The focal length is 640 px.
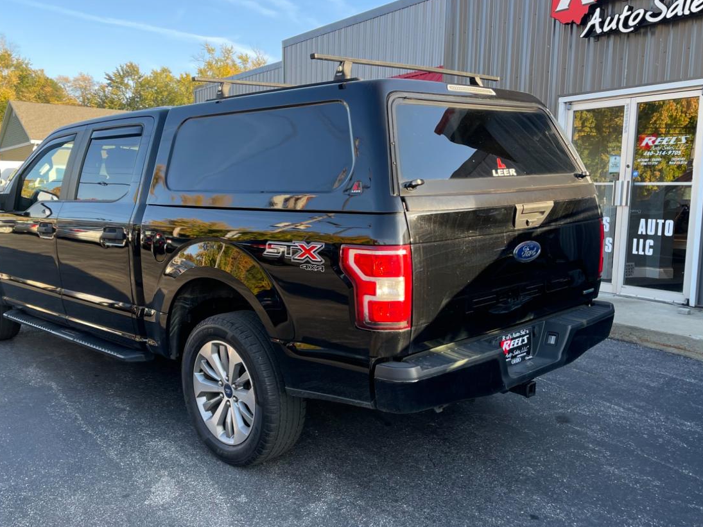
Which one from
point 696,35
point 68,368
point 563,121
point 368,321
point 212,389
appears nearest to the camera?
point 368,321

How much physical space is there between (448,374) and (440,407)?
0.24 metres

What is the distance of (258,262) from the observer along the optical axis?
3.18 m

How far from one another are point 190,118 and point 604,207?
6129 mm

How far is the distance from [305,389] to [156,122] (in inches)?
82.1

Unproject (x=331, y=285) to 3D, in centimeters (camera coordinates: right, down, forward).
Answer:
(-9, 10, 289)

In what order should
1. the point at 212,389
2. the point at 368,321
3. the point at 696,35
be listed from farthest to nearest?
the point at 696,35 > the point at 212,389 > the point at 368,321

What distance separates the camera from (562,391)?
479 cm

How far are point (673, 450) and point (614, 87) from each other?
5.43m

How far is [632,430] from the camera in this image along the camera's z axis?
13.5 ft

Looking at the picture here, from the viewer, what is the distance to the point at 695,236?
7287 mm

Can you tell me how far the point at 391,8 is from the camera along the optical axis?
14.7 meters

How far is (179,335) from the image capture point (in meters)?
3.83

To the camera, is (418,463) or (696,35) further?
(696,35)

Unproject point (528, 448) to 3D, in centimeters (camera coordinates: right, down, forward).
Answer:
(103, 108, 380)

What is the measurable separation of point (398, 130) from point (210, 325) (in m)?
1.45

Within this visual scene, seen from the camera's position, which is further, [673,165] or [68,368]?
[673,165]

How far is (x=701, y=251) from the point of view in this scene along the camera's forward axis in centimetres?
724

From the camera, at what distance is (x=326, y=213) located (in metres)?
2.95

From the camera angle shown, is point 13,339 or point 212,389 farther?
point 13,339

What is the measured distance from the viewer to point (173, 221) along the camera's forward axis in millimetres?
3698

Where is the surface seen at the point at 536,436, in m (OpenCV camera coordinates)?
(1.13, 1.06, 3.96)

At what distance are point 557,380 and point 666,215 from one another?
3668 millimetres
